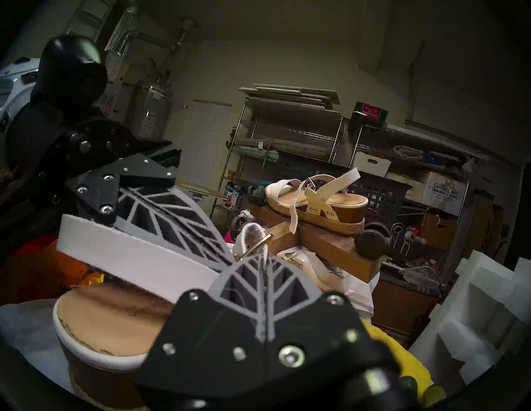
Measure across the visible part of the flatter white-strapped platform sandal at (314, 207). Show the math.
Physical size ≈ 17.0 cm
Opposite edges: (280, 213), (367, 199)
Apparent size = √((367 − 280)² + (213 − 199)²) = 88 px
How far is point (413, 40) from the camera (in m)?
1.73
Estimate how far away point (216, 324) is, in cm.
6.0
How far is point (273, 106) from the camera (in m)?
2.39
